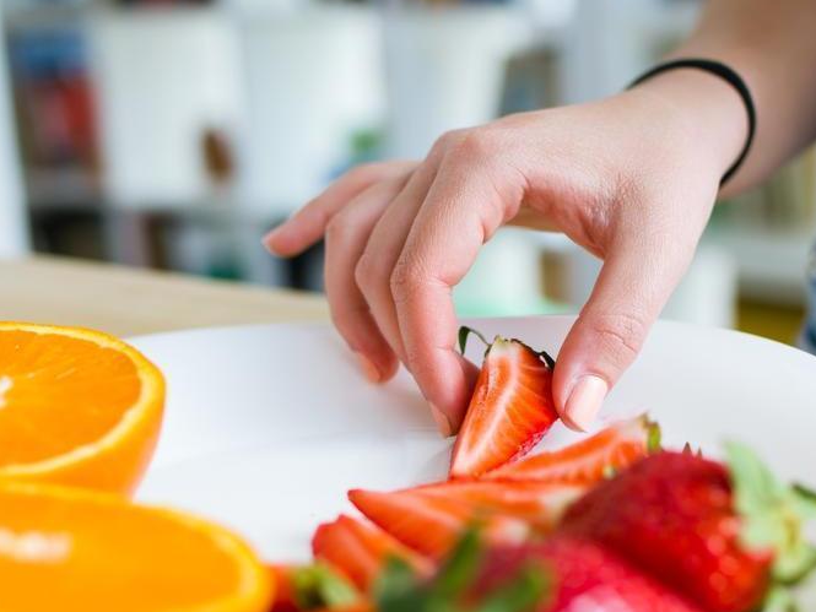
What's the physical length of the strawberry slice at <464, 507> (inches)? 1.6 in
